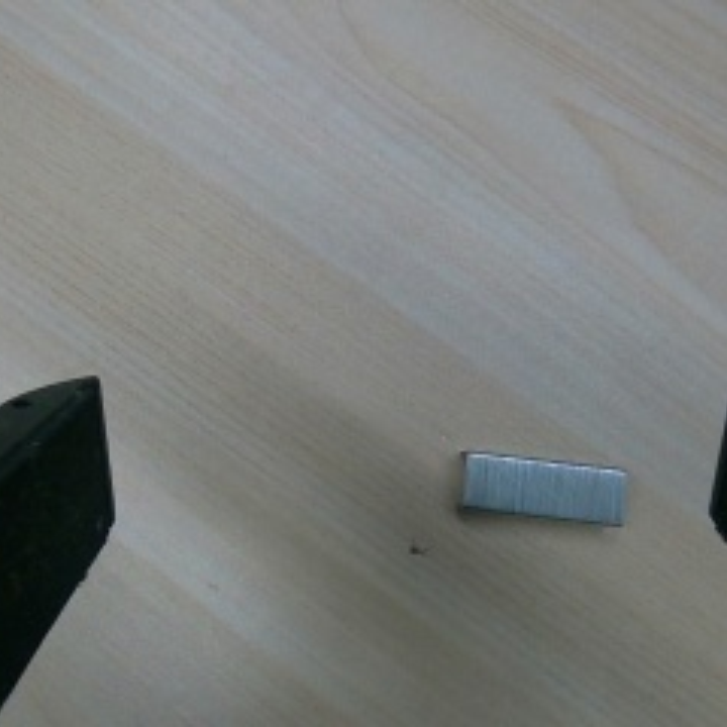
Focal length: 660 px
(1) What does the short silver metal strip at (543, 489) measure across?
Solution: 0.012 metres
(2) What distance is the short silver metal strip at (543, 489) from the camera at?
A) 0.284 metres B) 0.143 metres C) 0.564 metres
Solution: B
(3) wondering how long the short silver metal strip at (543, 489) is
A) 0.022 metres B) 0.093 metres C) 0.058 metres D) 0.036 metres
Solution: D
